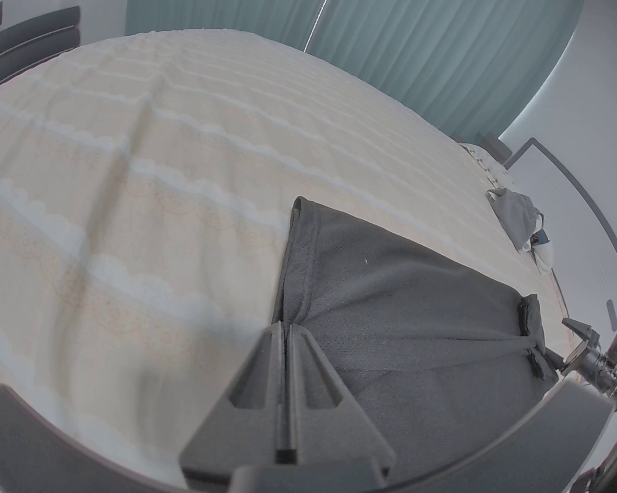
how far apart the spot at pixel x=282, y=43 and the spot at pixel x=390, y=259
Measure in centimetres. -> ~159.9 centimetres
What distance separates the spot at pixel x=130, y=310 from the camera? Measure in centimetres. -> ~7.5 centimetres
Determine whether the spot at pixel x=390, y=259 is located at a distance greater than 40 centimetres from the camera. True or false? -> False
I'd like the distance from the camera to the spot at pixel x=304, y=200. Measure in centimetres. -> ~15.1 centimetres
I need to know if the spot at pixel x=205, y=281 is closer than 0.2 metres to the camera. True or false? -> True
